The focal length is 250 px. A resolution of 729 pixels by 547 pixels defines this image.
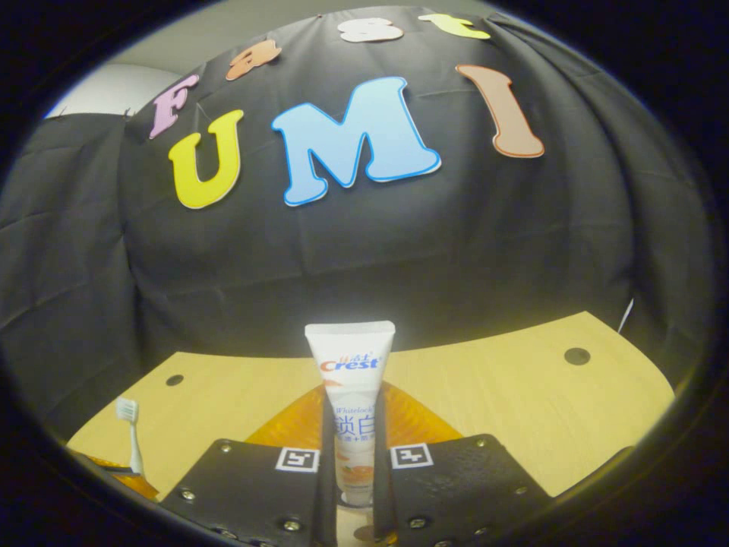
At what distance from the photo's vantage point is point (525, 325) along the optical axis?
19.27 inches

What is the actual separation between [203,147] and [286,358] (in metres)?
0.79

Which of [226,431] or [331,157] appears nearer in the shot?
[226,431]

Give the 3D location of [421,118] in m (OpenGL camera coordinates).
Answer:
(0.131, 0.392, -0.428)

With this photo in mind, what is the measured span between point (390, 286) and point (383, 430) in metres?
0.44

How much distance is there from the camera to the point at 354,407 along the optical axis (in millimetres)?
115

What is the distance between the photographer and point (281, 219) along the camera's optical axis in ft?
1.82

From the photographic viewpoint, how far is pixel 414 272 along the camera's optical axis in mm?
506

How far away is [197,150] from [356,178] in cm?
59.9

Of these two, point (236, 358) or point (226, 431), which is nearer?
point (226, 431)

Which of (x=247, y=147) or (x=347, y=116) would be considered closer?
(x=347, y=116)

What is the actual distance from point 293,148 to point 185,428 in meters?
0.73

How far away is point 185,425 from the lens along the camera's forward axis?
25.9 centimetres

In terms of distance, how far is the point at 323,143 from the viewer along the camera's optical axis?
0.50 metres

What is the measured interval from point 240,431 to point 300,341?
341 mm

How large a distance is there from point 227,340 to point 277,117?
0.78 m

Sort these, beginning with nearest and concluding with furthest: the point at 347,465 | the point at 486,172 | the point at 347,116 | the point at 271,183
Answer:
the point at 347,465 → the point at 486,172 → the point at 347,116 → the point at 271,183

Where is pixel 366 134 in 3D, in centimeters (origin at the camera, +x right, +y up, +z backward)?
(0.9, 35.7, -46.8)

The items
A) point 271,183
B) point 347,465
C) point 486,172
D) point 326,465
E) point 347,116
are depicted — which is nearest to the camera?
point 326,465

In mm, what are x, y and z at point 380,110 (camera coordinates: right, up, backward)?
(43, 431, -448)

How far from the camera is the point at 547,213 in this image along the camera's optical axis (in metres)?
0.42

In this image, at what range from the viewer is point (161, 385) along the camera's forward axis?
0.36 m

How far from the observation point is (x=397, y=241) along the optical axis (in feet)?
1.64
